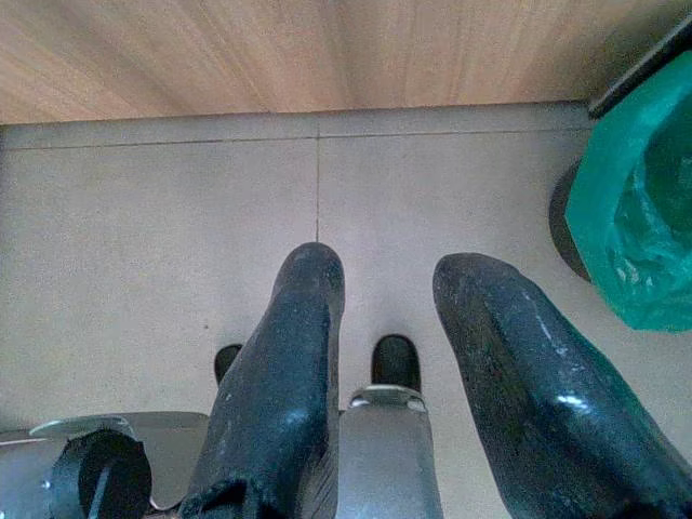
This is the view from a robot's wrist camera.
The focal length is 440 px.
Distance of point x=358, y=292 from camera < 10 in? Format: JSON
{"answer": false}
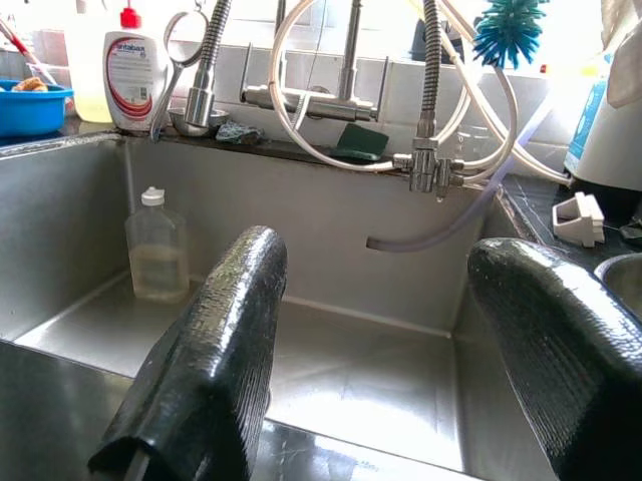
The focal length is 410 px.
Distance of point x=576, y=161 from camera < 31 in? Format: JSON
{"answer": true}
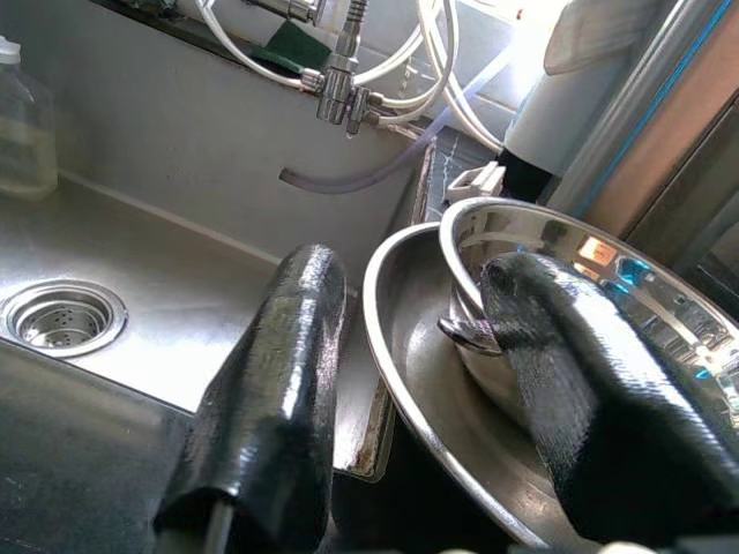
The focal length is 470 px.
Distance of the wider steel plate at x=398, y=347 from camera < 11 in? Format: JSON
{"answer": true}
